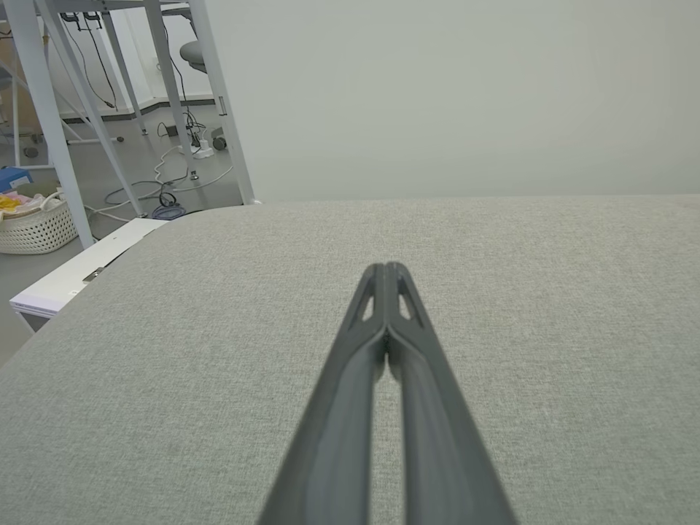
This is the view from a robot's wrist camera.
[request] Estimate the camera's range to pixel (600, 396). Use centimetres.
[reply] 21.2
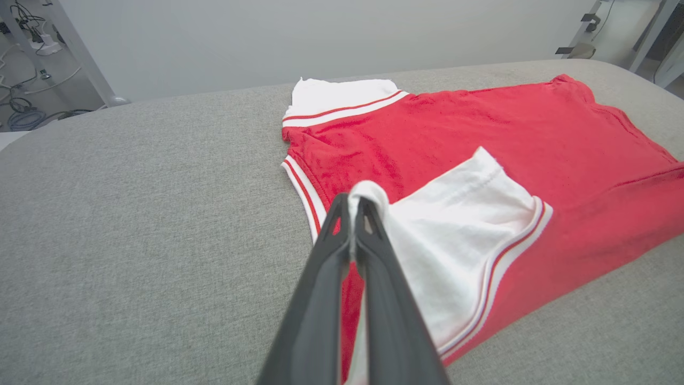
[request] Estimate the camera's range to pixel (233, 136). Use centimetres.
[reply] 27.4
